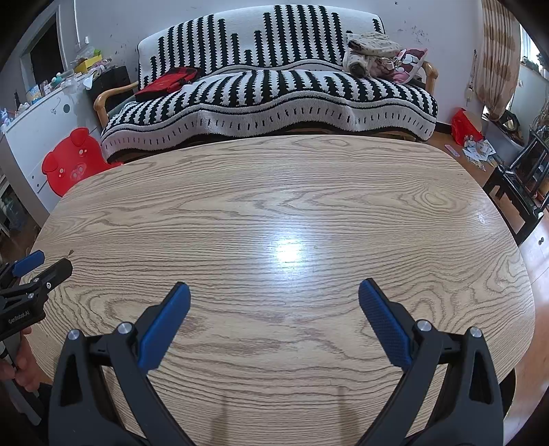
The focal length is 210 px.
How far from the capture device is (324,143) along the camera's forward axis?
39.8cm

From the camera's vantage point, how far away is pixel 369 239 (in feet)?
0.804

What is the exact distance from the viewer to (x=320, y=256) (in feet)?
0.777

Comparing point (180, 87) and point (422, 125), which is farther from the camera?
point (180, 87)

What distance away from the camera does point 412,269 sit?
0.212 metres

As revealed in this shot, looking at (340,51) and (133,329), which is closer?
(133,329)

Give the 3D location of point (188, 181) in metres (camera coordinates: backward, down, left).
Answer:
(-0.351, -0.078, 0.156)

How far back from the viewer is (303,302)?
0.205 m

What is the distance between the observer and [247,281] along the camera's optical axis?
22.4 cm

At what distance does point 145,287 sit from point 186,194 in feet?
0.547

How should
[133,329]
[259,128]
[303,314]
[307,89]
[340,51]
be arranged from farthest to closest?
[340,51]
[259,128]
[307,89]
[303,314]
[133,329]

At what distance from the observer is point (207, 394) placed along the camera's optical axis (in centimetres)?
14.5

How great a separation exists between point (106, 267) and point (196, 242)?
0.531 feet

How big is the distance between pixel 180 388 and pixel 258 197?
0.880 feet

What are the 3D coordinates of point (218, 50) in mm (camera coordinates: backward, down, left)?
(-880, -1011, 330)

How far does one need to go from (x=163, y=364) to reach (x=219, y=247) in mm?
158

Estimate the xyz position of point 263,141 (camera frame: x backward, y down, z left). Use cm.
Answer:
(-41.4, -17.3, 2.5)

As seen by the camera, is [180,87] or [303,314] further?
[180,87]

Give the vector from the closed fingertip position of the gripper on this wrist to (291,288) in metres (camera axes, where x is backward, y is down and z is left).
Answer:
(-0.086, 0.031, -0.016)

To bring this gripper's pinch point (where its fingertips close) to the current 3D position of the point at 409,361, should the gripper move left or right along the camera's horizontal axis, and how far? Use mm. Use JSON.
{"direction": "right", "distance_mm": 47}

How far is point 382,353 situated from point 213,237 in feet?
0.789

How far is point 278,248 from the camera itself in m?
0.249

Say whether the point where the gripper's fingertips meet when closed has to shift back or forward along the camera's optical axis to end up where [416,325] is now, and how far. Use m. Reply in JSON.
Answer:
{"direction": "back", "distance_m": 0.064}

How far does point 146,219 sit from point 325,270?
0.923 ft

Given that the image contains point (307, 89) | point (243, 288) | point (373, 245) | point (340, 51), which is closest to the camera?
point (243, 288)

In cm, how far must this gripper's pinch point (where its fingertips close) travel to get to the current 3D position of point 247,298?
9.7

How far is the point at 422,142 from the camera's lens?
76.2cm
